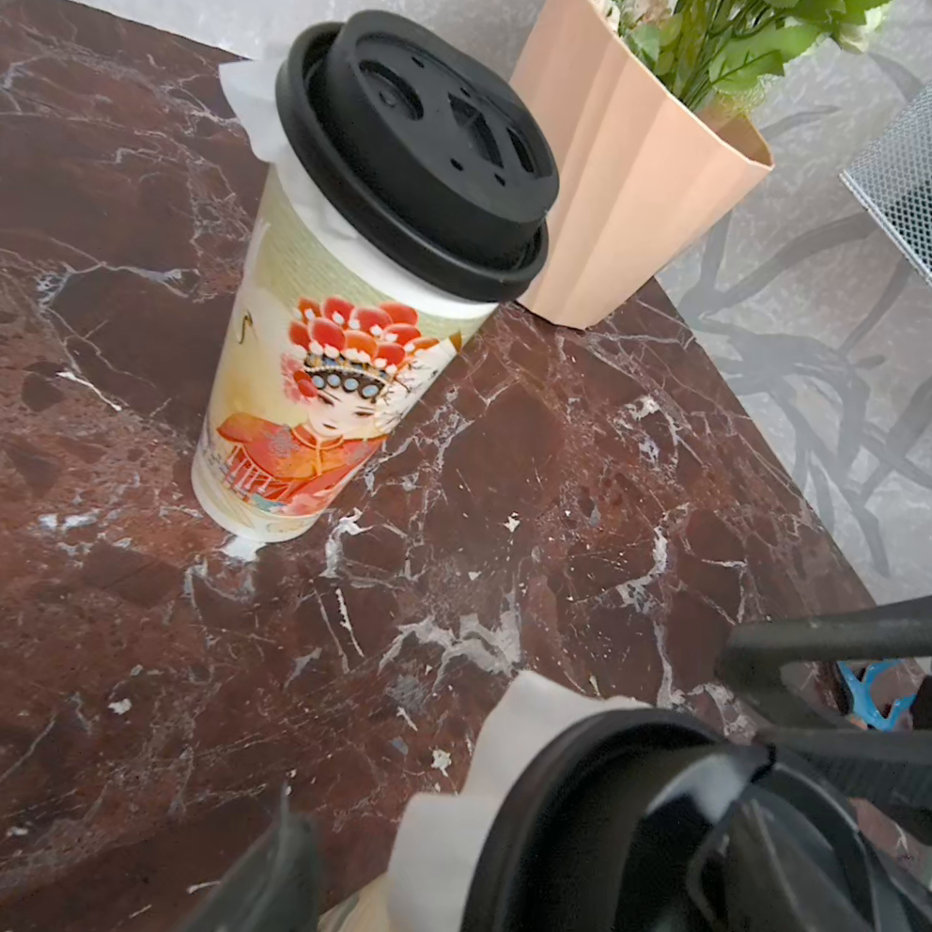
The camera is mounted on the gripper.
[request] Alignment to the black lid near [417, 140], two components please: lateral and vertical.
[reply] That's 25 mm to the left and 89 mm up.
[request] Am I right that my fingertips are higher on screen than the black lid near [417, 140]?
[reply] No.
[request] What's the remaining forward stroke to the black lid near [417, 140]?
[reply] The black lid near [417, 140] is 120 mm ahead.
